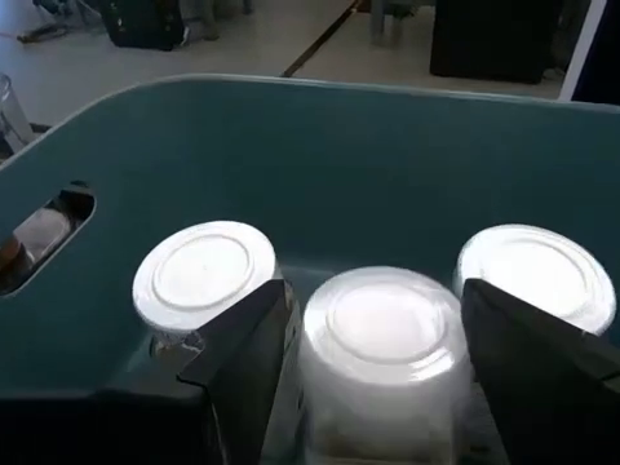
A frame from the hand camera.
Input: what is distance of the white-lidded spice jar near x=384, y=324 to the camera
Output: Approximately 108 mm.
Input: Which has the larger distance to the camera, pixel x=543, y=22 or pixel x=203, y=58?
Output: It's pixel x=203, y=58.
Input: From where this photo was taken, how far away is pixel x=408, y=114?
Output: It's about 193 mm away.
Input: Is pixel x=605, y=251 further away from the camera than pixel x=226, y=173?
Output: No
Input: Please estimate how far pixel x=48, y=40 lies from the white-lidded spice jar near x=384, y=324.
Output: About 3966 mm.
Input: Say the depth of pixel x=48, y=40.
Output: About 3242 mm.
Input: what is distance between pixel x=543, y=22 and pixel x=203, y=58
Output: They're about 2048 mm apart.
